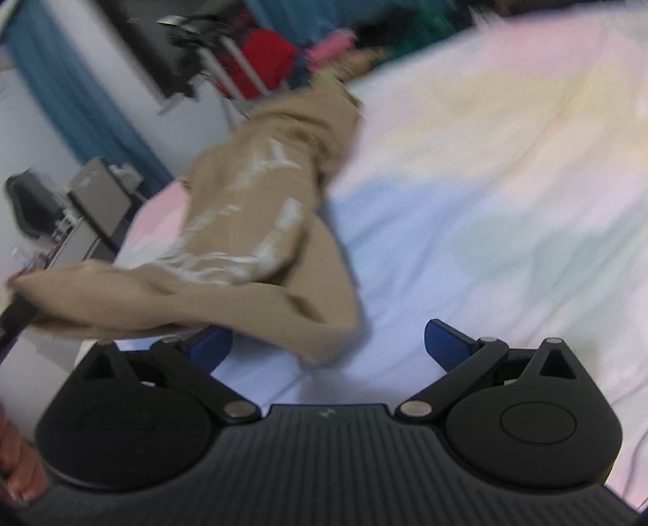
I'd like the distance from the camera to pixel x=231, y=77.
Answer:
110.4 cm
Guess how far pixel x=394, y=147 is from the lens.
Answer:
32.9 cm
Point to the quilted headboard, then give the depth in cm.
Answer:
no quilted headboard visible
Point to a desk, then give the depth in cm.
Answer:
x=81, y=227, 110.9 cm
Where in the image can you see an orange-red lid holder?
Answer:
not in frame
